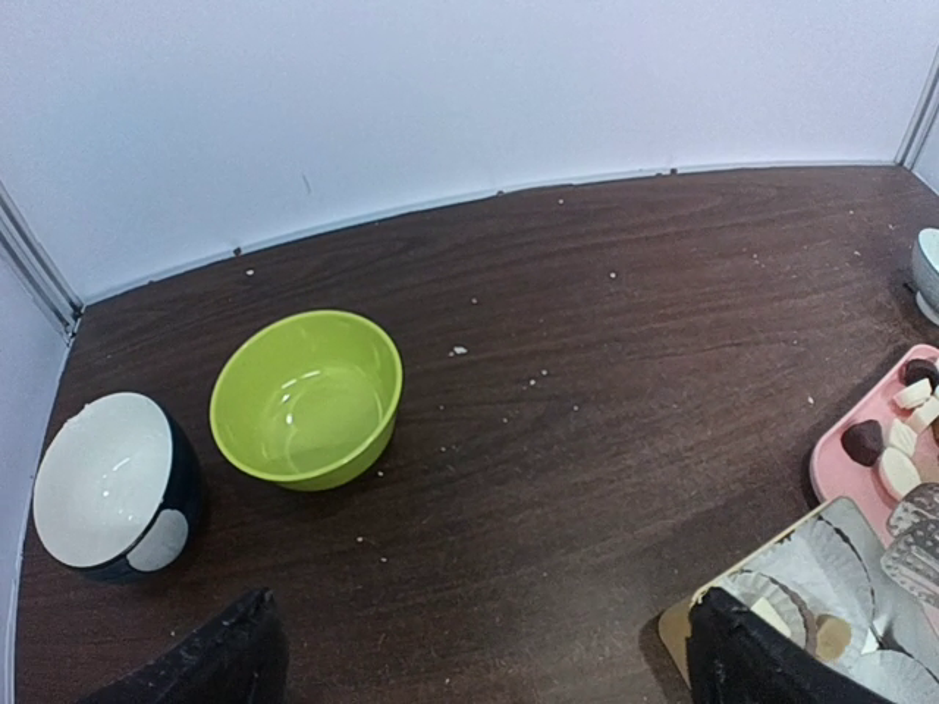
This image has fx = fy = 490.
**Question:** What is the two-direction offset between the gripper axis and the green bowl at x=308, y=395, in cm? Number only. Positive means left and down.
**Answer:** [11.3, 5.4]

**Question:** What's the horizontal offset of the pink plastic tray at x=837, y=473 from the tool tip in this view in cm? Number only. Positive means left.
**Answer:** -22.6

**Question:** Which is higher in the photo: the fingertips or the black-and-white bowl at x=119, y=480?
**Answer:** the black-and-white bowl at x=119, y=480

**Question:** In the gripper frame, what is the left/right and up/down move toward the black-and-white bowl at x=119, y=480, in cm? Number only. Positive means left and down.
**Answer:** [23.5, 8.4]

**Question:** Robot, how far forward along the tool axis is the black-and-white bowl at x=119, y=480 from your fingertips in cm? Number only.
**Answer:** 13.5

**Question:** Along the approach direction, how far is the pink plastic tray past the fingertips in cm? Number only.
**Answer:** 14.5

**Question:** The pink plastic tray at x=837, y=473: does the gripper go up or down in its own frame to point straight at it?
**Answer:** down

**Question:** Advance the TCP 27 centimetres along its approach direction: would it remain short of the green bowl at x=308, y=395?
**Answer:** no

